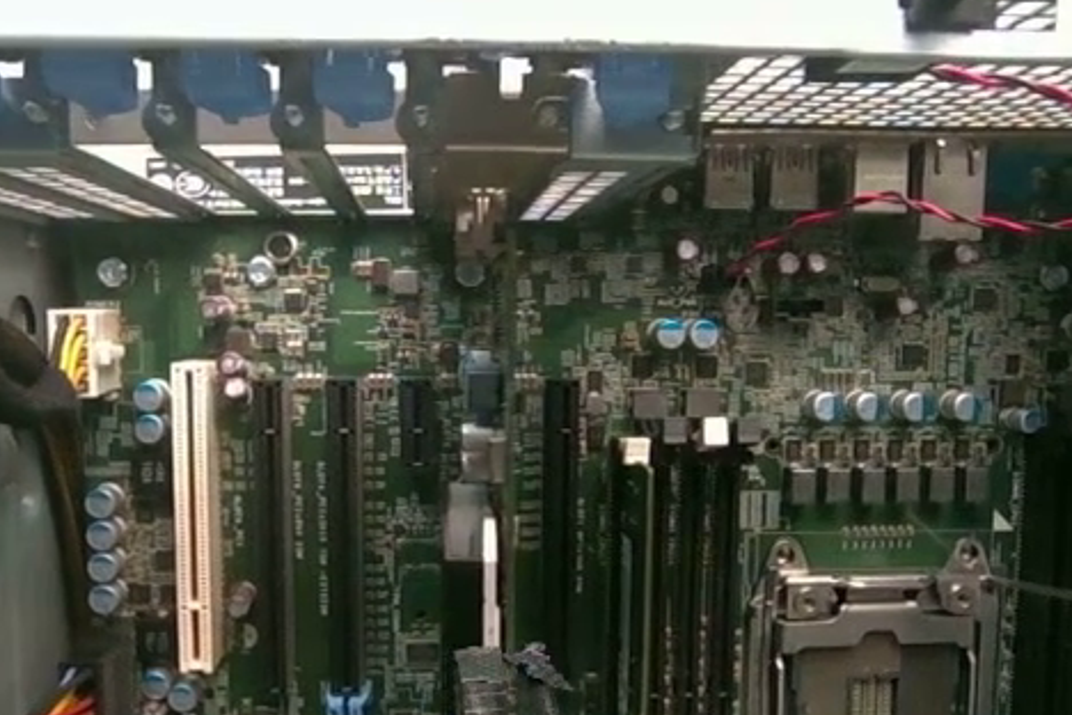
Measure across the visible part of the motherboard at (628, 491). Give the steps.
Actual span ≈ 27.4 cm
Edges: (87, 469), (1021, 507)
Apparent span = sqrt((1021 - 87)^2 + (507 - 469)^2) = 935 px
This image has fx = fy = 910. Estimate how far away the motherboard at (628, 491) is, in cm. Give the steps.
Depth = focal length * actual span / apparent span = 910 * 27.4 / 935 = 26.7 cm
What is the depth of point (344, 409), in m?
0.249
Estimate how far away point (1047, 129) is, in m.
0.221
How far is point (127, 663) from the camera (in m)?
0.253
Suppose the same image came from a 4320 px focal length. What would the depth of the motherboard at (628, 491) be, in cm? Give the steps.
Depth = focal length * actual span / apparent span = 4320 * 27.4 / 935 = 126.6 cm
